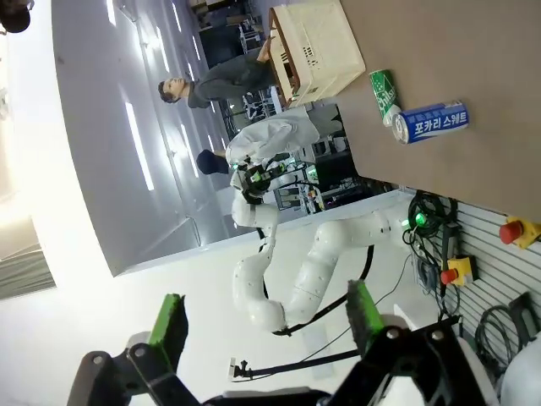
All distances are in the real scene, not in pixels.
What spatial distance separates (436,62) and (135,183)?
10.474ft

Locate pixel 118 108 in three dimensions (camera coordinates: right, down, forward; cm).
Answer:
(-172.2, -113.9, 301.9)

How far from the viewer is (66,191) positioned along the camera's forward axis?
204.2cm

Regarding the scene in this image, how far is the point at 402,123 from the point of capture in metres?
0.425

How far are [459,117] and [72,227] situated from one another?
2549 millimetres

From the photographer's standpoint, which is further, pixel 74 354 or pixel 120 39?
pixel 120 39

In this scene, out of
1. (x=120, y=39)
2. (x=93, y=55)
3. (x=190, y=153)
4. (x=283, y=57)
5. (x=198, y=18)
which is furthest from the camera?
(x=198, y=18)

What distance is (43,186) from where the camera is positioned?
201.3 cm

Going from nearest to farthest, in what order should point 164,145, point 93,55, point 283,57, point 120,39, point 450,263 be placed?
point 450,263 < point 283,57 < point 93,55 < point 120,39 < point 164,145

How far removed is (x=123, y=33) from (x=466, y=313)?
4611 millimetres

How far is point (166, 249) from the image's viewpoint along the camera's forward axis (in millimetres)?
3482

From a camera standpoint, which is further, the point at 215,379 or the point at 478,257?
the point at 215,379

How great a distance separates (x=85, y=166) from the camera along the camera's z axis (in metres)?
2.212

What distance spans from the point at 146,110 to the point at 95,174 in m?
1.856

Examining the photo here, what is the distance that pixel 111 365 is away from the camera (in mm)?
85

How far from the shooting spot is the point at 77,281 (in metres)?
2.123

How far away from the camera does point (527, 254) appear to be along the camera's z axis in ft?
1.576

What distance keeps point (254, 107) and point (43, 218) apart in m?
5.193

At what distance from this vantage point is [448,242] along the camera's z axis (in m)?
0.774

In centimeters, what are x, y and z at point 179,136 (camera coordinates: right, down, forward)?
(-154.0, -122.7, 487.8)

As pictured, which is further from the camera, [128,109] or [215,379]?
[128,109]

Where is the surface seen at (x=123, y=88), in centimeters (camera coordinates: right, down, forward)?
(-178.7, -146.9, 319.9)

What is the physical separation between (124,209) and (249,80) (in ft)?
5.810
